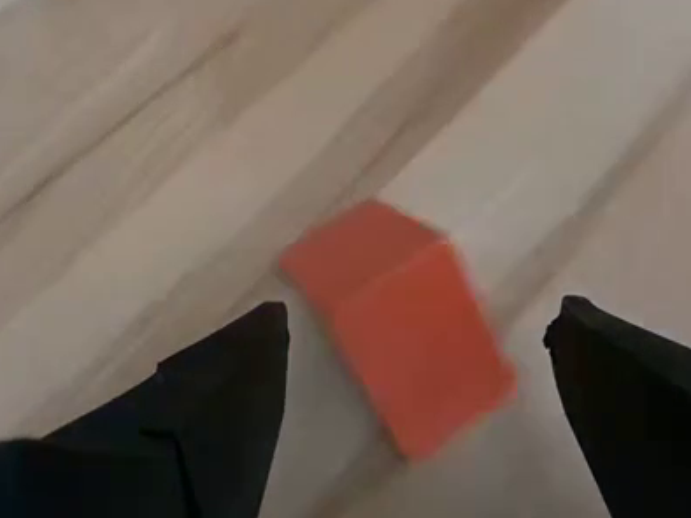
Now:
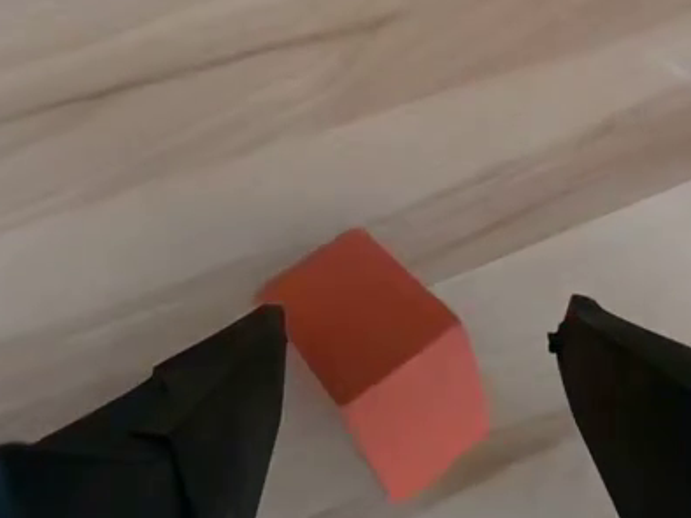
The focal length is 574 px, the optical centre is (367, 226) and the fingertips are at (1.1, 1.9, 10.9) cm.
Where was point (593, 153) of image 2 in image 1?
[455, 39]
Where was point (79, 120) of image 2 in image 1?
[19, 225]
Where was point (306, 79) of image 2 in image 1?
[188, 106]
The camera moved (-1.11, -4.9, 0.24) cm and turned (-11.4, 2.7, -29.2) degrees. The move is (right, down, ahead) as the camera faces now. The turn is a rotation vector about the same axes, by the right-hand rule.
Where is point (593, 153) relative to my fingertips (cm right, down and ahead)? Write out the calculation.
Same point in image 1: (455, 39)
Lens distortion: small
Without the rotation = (455, 39) rotated by (11.4, -2.7, 29.2) degrees = (549, -23)
Disparity in y = -23 − 153 = -176 px
Pixels from centre = -23 − 226 = -249 px
Depth = (focal length × move down − pixels from centre × move ahead) / disparity = (574 × (-4.9) − (-249) × 0.24) / (-176) = (-2812.6 − (-59.76)) / (-176) = -2752.84 / (-176) = 15.6 cm
Right of the camera = (x − centre x) × depth / focal length = (593 − 367) × 15.6 / 574 = 6.1 cm
Down from the camera = (y − centre y) × depth / focal length = (153 − 226) × 15.6 / 574 = -2.0 cm
From the fingertips = (right, down, depth) − fingertips = (6.1, -2.0, 15.6) − (1.1, 1.9, 10.9) = (5.0, -3.9, 4.7) cm
Between the fingers? no
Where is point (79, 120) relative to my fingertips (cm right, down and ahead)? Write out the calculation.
Same point in image 1: (19, 225)
Lens distortion: small
Without the rotation = (19, 225) rotated by (11.4, -2.7, 29.2) degrees = (41, -81)
Disparity in y = -81 − 120 = -201 px
Pixels from centre = -81 − 226 = -307 px
Depth = (focal length × move down − pixels from centre × move ahead) / disparity = (574 × (-4.9) − (-307) × 0.24) / (-201) = (-2812.6 − (-73.68)) / (-201) = -2738.92 / (-201) = 13.6 cm
Right of the camera = (x − centre x) × depth / focal length = (79 − 367) × 13.6 / 574 = -6.8 cm
Down from the camera = (y − centre y) × depth / focal length = (120 − 226) × 13.6 / 574 = -2.5 cm
From the fingertips = (right, down, depth) − fingertips = (-6.8, -2.5, 13.6) − (1.1, 1.9, 10.9) = (-7.9, -4.4, 2.7) cm
Between the fingers? no
